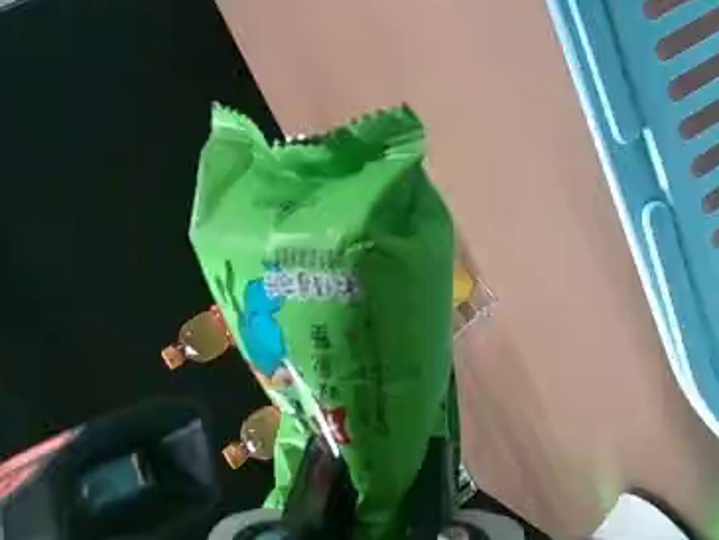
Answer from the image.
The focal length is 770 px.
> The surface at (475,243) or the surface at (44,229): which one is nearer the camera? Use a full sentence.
For the surface at (475,243) versus the surface at (44,229), closer to the camera is the surface at (475,243).
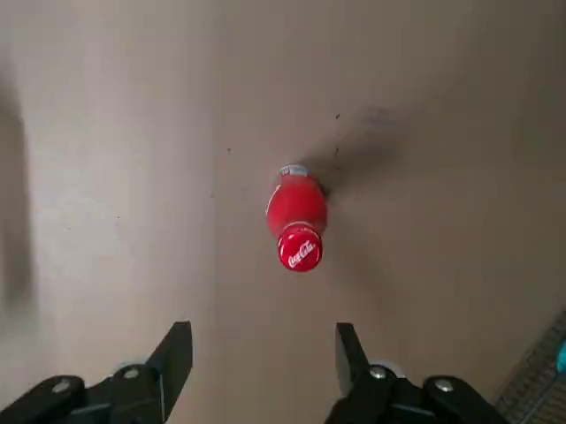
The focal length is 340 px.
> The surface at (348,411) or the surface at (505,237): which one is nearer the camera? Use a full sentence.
For the surface at (348,411) versus the surface at (505,237), closer to the camera is the surface at (348,411).
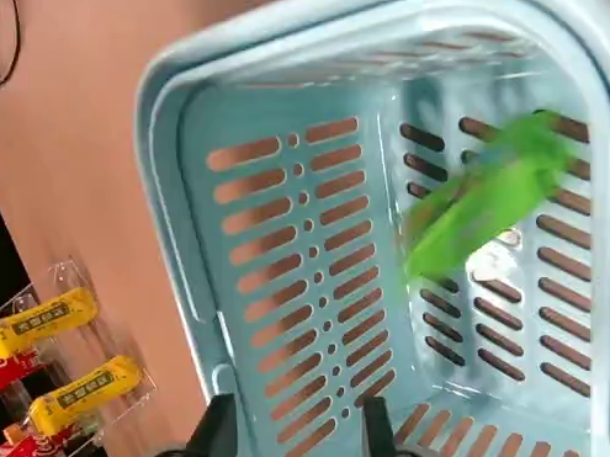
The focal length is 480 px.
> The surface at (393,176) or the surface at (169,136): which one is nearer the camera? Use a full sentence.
For the surface at (393,176) versus the surface at (169,136), closer to the camera is the surface at (169,136).
